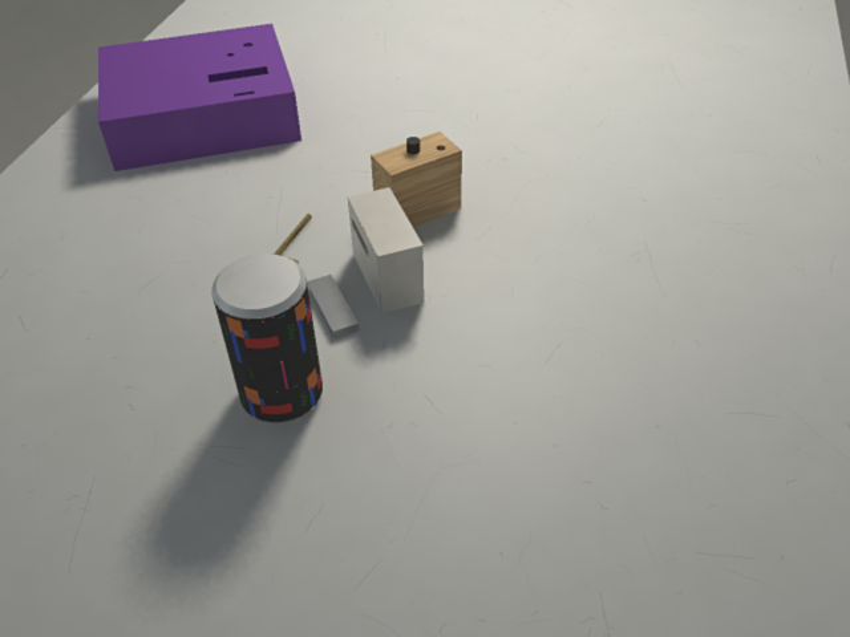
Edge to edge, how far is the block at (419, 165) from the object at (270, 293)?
184 mm
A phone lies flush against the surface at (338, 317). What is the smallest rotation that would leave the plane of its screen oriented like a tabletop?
0 deg
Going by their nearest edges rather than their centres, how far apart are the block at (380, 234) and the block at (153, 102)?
206 mm
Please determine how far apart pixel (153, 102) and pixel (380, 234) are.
336 mm
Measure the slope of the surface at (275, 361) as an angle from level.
90 deg
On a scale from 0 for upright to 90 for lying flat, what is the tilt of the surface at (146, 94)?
90 deg
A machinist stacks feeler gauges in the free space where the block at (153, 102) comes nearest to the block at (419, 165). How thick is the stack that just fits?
158 mm
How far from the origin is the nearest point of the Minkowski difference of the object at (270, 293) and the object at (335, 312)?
37 mm
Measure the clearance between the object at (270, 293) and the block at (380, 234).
85 mm
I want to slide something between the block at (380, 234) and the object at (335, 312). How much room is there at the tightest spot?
25 mm
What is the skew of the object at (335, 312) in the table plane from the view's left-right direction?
66 deg
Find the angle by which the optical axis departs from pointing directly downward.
45 deg
